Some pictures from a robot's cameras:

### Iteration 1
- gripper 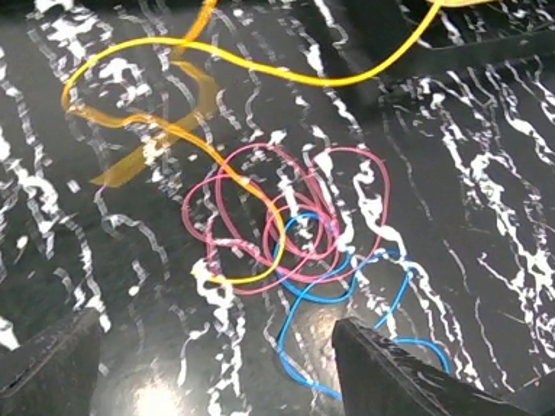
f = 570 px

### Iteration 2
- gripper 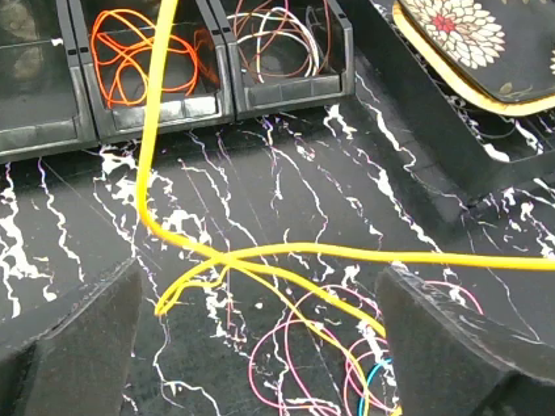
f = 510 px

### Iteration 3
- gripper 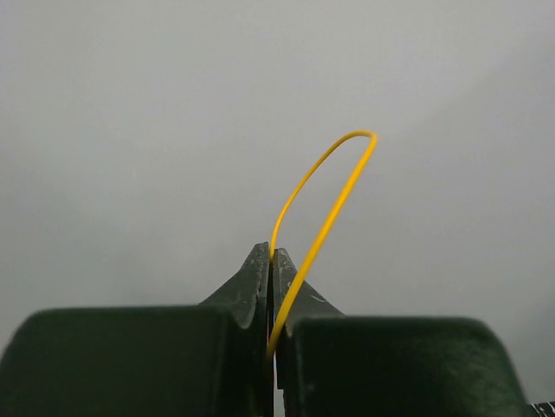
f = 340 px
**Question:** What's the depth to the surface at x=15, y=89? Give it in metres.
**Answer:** 0.218 m

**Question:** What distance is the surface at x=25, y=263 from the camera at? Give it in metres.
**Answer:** 0.282 m

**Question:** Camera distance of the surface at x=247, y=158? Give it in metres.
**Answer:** 0.269 m

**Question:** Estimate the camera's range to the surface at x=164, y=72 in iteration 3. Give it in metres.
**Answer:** 0.228 m

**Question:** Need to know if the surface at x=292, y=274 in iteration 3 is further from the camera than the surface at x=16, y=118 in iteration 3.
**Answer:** No

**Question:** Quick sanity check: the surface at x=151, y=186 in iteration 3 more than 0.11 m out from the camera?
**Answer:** Yes

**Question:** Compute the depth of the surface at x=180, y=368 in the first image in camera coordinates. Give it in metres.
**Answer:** 0.414 m

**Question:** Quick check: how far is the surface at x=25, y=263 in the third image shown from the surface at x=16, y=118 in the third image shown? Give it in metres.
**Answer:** 0.125 m

